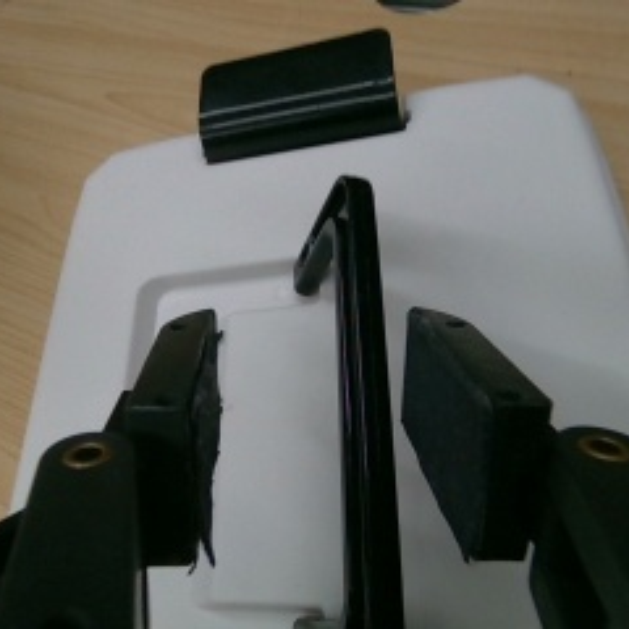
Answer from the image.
the black latch seen at column 300, row 93 measured width - 1.3 inches
the black latch seen at column 300, row 93 measured length - 2.5 inches
3D dist the lid seen at column 525, row 197 to the black latch seen at column 300, row 93 - 3.0 inches
estimated depth of the lid seen at column 525, row 197 - 6.5 inches
